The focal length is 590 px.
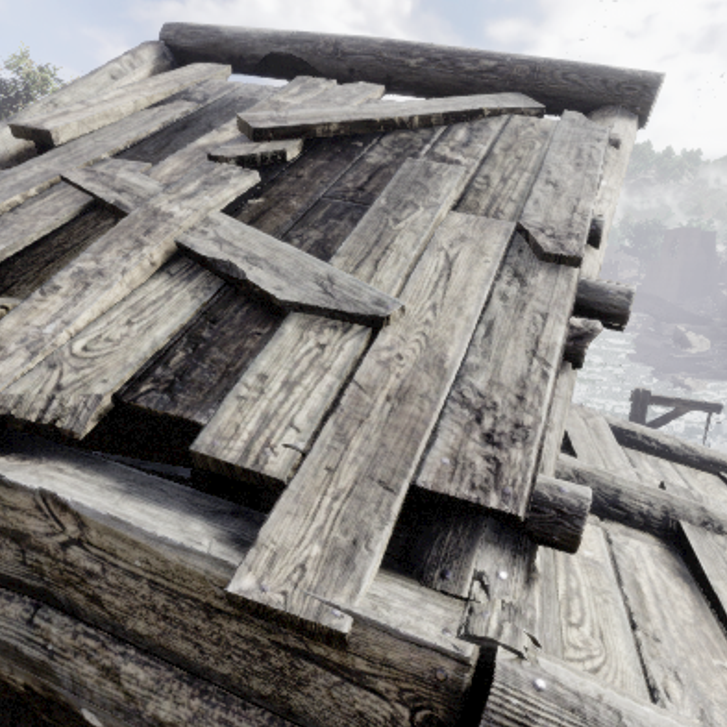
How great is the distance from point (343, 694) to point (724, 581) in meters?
2.08

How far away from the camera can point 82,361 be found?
2.38 meters

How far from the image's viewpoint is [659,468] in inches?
195

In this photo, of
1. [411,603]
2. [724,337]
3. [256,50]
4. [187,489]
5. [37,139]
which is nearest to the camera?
[411,603]

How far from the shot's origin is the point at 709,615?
8.26ft

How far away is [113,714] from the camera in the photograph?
70.0 inches

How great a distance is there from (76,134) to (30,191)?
3.19ft

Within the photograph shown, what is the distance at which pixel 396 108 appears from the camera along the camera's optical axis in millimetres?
4722

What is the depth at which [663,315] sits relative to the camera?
203 ft

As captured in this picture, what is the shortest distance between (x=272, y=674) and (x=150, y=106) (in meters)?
4.78

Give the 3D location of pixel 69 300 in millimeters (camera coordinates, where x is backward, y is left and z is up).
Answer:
(-2687, 1329, 273)

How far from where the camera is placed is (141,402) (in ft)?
7.37

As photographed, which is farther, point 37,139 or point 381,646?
point 37,139

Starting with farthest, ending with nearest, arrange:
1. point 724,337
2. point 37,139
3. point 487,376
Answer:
point 724,337, point 37,139, point 487,376

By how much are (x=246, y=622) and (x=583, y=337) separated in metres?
1.90

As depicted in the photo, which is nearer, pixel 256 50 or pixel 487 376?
pixel 487 376

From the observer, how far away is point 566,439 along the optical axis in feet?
14.5

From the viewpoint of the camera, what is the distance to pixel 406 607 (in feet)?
5.48

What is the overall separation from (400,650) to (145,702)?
870mm

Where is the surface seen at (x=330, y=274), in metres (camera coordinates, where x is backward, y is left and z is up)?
(-2.83, 0.16, 0.40)

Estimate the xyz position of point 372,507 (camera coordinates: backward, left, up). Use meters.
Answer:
(-1.87, -0.03, -0.47)

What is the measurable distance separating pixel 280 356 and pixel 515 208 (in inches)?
76.5

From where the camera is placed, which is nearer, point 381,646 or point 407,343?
point 381,646
